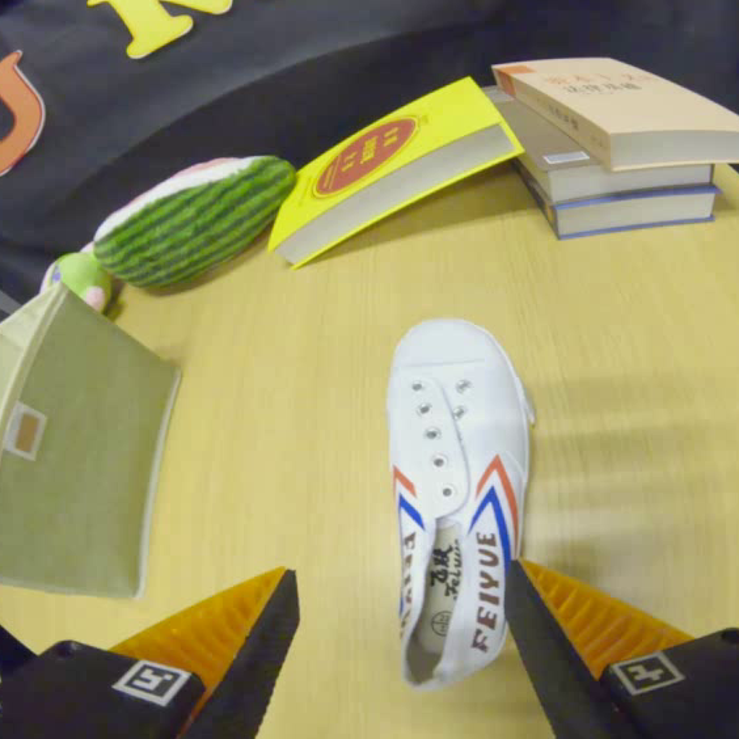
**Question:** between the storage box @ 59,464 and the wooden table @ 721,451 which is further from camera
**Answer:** The storage box

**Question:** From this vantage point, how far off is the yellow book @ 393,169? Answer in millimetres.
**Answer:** 314 millimetres

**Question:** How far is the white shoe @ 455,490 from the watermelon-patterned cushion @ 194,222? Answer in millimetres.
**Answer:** 425 millimetres

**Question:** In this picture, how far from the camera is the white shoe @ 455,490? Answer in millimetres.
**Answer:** 210 millimetres

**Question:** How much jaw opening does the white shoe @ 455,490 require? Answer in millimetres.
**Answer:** 68 millimetres

